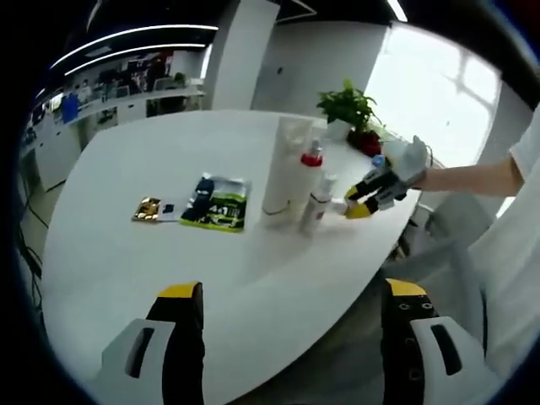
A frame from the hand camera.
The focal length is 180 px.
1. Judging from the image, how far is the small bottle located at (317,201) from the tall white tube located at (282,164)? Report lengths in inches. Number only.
3.1
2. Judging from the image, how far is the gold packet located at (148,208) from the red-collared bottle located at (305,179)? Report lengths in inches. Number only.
11.7
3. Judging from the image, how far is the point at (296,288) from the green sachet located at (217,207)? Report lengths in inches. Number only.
7.8
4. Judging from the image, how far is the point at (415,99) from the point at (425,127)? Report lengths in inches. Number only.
15.1
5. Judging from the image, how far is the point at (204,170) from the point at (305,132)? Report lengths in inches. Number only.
11.2
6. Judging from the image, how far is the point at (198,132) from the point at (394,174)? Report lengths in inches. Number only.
26.6
